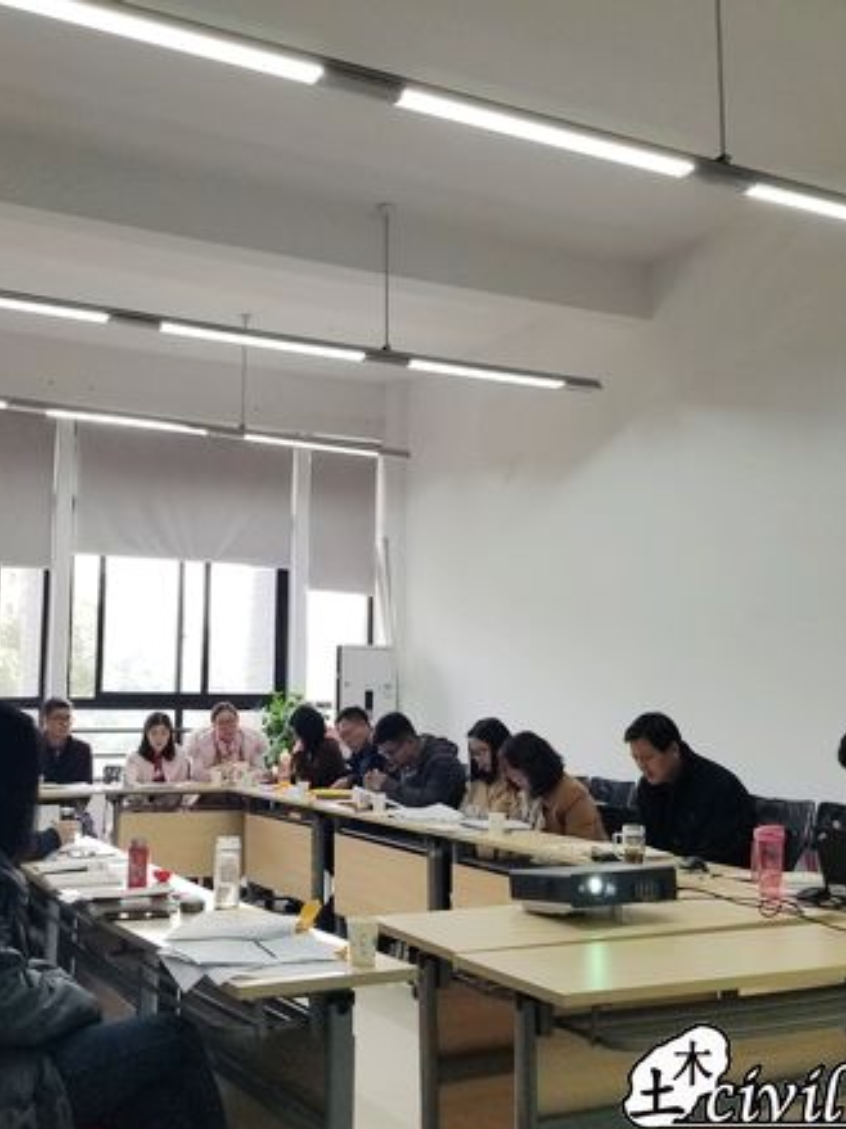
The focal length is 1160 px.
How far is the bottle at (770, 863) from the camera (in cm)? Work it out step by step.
Endpoints: (769, 824), (766, 902)
Real size ~ 21.8 cm
Size in pixels = sqrt((769 - 766)**2 + (902 - 824)**2) = 78 px
Depth = focal length * real size / size in pixels = 1160 * 21.8 / 78 = 324.2 cm
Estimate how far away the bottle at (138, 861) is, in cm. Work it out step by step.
Endpoints: (138, 839), (138, 889)
Real size ~ 15.1 cm
Size in pixels = 889 - 839 = 50 px
Depth = focal length * real size / size in pixels = 1160 * 15.1 / 50 = 350.3 cm
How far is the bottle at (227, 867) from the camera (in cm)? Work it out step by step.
Endpoints: (227, 835), (227, 909)
Real size ~ 21.3 cm
Size in pixels = 909 - 835 = 74 px
Depth = focal length * real size / size in pixels = 1160 * 21.3 / 74 = 333.9 cm
